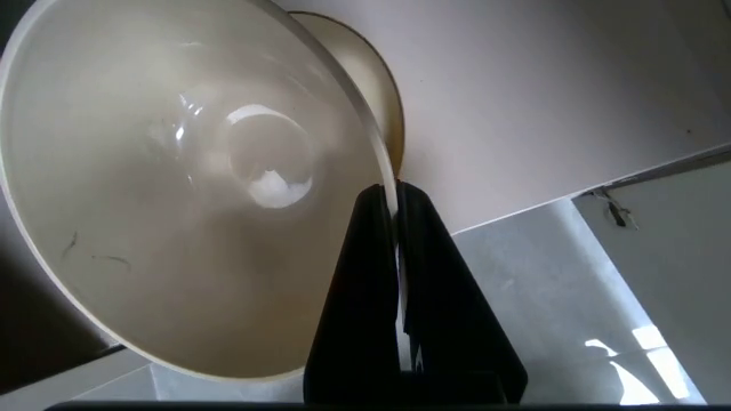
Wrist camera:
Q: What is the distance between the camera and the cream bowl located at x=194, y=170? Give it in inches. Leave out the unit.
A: 7.2
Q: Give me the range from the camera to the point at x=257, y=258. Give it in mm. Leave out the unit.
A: 182
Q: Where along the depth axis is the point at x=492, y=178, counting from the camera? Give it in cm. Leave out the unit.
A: 20.2
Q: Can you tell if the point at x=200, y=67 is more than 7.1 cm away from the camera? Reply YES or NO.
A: YES
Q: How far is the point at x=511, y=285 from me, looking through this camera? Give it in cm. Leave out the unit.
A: 58.5
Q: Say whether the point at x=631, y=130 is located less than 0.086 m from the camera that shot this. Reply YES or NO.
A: NO
